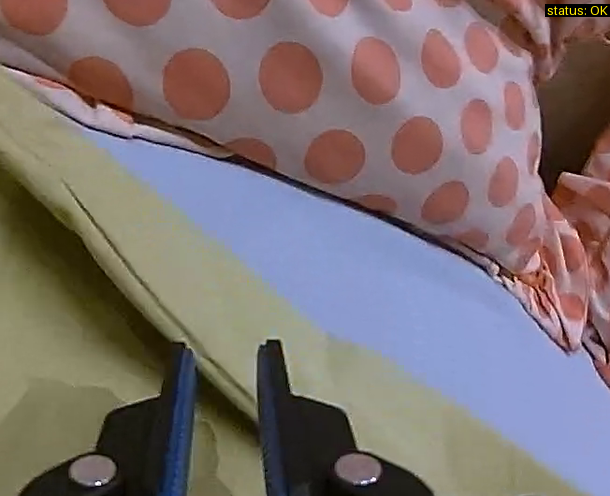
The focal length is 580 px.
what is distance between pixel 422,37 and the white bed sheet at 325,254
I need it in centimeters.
~11 cm
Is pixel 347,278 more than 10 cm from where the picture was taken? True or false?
True
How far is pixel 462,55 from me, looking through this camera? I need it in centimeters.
~27 cm
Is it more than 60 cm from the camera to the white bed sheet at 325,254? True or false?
False
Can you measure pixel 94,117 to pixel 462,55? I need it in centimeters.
~18 cm
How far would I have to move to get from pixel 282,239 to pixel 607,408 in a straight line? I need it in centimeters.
~32 cm
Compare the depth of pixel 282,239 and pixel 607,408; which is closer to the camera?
Pixel 282,239
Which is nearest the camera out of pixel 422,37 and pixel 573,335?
Pixel 422,37
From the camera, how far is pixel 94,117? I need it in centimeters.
~21 cm
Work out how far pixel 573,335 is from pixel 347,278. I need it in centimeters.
~22 cm
